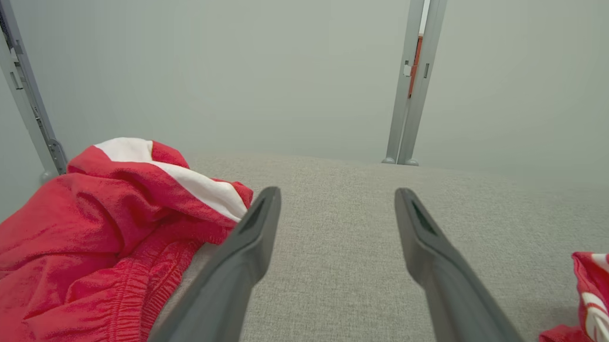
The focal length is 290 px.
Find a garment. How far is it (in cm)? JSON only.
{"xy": [87, 255], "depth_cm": 19.4}
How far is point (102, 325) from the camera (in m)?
0.168
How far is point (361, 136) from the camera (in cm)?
80.6
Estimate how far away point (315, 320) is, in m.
0.222
